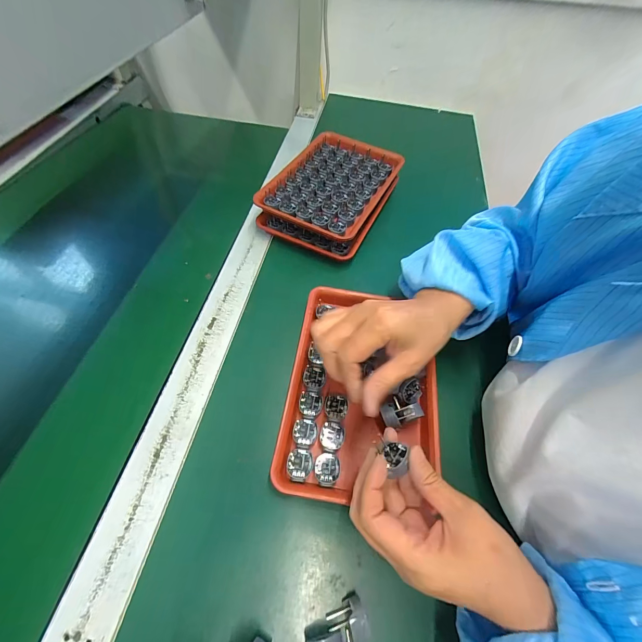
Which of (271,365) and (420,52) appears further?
(420,52)

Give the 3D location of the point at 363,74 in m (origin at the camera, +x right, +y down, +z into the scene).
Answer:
(0.103, -0.599, 0.758)

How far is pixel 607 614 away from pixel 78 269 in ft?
3.23

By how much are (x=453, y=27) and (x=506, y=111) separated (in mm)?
212

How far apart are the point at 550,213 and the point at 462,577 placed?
295 mm

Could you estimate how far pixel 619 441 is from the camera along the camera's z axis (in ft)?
0.67

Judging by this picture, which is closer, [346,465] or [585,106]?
[346,465]

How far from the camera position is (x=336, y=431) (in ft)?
1.04

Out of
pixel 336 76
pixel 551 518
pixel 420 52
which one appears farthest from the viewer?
pixel 336 76

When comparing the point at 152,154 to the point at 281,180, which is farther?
the point at 152,154

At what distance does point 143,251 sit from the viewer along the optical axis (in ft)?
2.65

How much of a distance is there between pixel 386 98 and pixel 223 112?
0.42 m

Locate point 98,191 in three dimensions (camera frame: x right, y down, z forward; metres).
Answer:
(-0.478, -0.278, 0.671)

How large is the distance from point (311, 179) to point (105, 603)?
535 mm

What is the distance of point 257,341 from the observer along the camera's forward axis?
50.1cm

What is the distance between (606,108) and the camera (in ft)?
2.44

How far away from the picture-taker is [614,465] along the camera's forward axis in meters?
0.20

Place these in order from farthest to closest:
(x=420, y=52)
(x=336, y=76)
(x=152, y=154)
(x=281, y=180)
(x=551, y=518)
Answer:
1. (x=152, y=154)
2. (x=336, y=76)
3. (x=420, y=52)
4. (x=281, y=180)
5. (x=551, y=518)

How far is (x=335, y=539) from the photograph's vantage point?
28.4 cm

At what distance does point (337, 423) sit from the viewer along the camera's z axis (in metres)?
0.32

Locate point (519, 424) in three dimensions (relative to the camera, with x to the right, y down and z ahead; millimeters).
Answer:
(165, 86, 260)

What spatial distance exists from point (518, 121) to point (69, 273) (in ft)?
3.71

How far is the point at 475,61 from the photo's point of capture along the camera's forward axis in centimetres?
66.7
